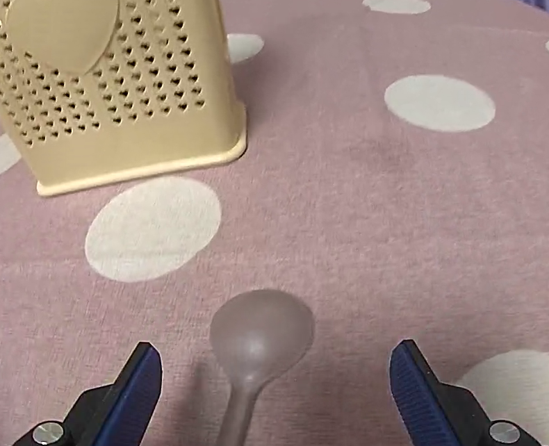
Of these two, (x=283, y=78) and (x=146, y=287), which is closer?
(x=146, y=287)

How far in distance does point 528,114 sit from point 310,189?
154mm

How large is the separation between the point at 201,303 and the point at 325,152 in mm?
106

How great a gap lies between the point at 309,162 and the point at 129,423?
0.532 ft

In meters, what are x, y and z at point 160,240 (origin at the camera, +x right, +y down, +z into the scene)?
(-0.054, 0.008, 0.196)

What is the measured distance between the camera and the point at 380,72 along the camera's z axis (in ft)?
0.918

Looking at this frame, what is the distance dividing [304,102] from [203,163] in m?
0.080

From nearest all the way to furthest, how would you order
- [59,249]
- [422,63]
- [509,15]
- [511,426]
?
[511,426] < [59,249] < [422,63] < [509,15]

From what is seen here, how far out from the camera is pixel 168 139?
0.713 feet

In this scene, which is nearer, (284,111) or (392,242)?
(392,242)

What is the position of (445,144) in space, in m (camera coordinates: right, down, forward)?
(0.093, -0.043, 0.217)

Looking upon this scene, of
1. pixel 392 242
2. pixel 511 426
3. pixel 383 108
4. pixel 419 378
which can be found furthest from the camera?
pixel 383 108

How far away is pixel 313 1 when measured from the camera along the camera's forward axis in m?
0.411

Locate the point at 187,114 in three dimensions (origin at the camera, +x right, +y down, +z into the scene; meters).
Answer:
(-0.044, -0.055, 0.207)

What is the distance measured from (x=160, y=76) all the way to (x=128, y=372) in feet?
0.469

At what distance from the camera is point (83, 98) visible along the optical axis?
19.3cm

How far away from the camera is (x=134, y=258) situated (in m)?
0.189

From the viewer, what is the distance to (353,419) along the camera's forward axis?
128 millimetres

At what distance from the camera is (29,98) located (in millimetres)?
188

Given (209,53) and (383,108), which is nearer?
(209,53)

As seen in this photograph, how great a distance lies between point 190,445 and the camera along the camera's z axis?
128 mm

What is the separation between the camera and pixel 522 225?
6.76 inches

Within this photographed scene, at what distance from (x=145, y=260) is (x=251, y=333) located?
0.211 ft
